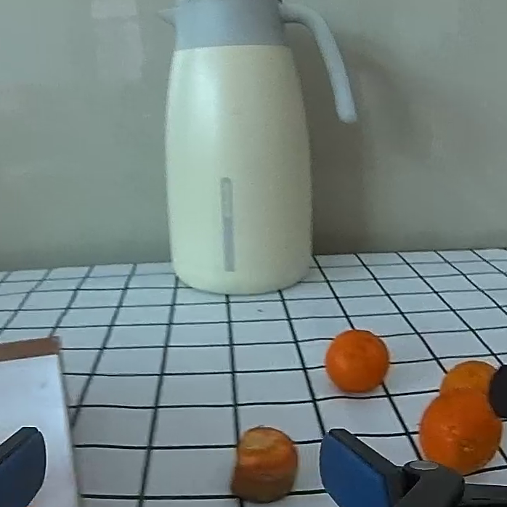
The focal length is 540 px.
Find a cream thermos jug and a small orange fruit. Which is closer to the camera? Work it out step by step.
Cream thermos jug: at (238, 137), depth ≈ 42.6 cm
Small orange fruit: at (355, 357), depth ≈ 30.5 cm
Compare the depths: 30.5 < 42.6
Closer to the camera: small orange fruit
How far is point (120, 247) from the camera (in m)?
0.605
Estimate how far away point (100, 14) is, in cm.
51.6
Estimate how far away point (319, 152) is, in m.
0.557
